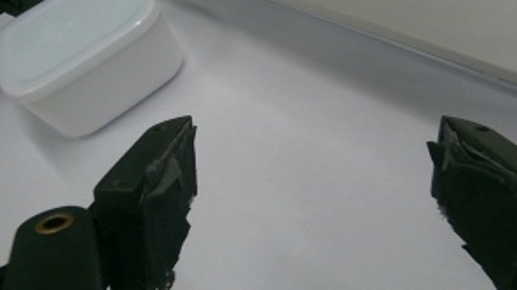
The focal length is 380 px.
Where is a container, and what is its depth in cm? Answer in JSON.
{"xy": [79, 42], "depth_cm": 27.1}
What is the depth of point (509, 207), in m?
0.073
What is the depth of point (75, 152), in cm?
29.6
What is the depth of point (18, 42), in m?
0.288
